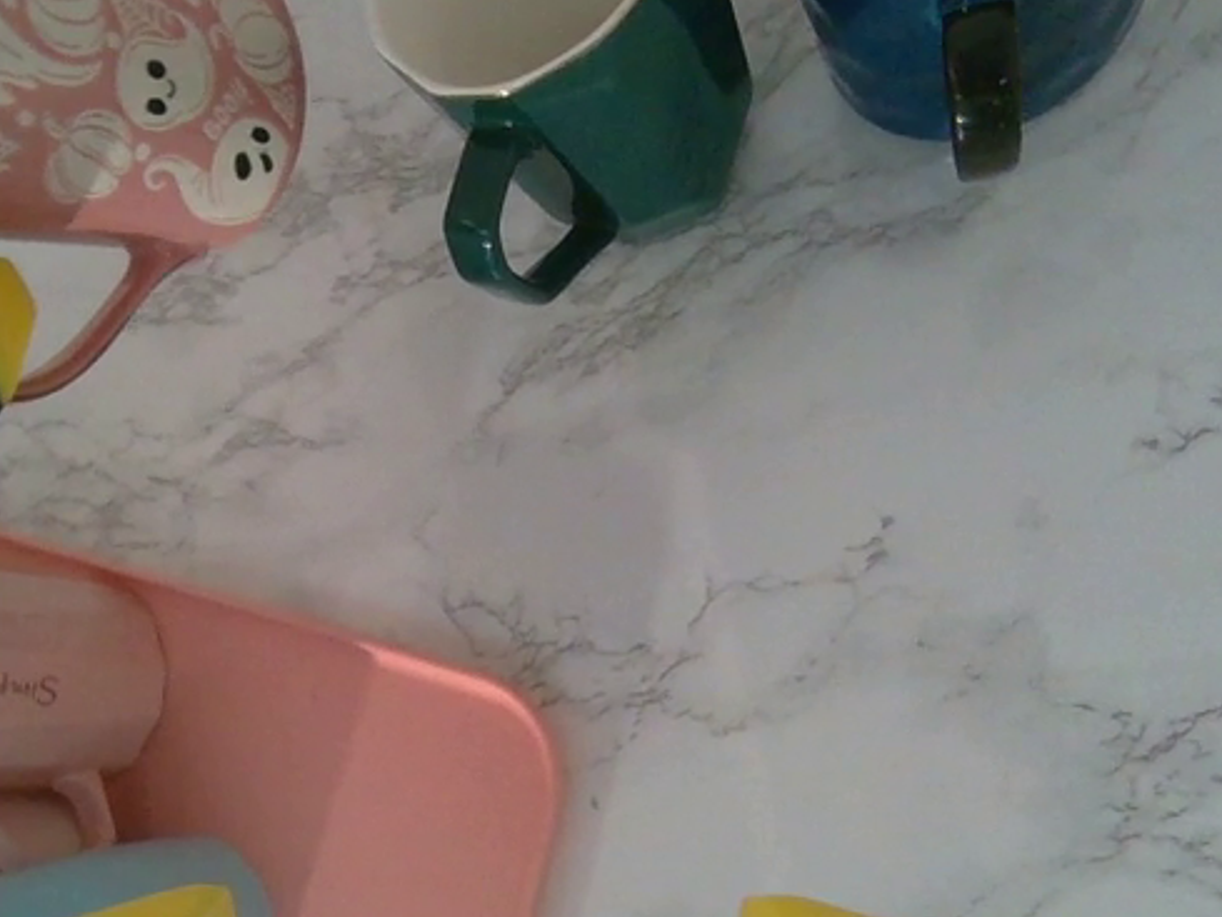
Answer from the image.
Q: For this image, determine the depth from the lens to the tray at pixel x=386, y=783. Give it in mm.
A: 341 mm, roughly.
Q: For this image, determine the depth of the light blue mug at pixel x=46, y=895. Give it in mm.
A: 300 mm, roughly.
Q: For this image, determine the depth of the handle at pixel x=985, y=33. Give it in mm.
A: 215 mm, roughly.
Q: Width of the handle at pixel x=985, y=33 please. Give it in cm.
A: About 1.5 cm, judging by the image.
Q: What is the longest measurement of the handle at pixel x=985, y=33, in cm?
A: Approximately 3.6 cm.
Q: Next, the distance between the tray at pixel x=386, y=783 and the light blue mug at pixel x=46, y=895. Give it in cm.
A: Looks like 11.1 cm.
